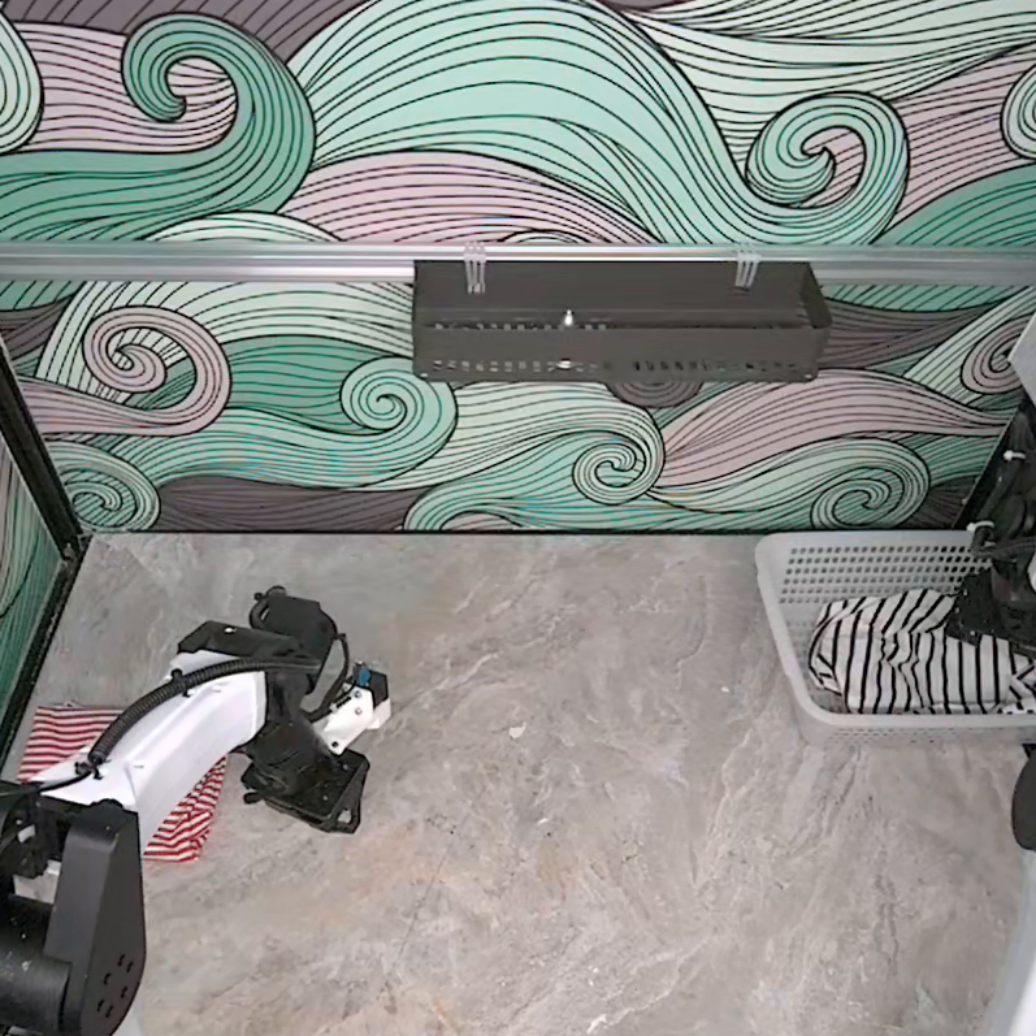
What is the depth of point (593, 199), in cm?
93.9
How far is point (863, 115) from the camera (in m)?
0.874
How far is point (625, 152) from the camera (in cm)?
90.0
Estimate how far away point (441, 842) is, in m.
0.959
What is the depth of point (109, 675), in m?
1.086
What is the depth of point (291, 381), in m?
1.116
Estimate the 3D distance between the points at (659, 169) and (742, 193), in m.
0.088
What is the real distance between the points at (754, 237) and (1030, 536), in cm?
42.0
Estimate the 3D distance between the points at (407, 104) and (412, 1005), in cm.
82.4
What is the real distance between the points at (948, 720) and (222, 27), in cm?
95.7
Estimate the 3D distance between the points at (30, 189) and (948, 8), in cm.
85.7
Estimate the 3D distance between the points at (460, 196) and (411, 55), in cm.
13.4
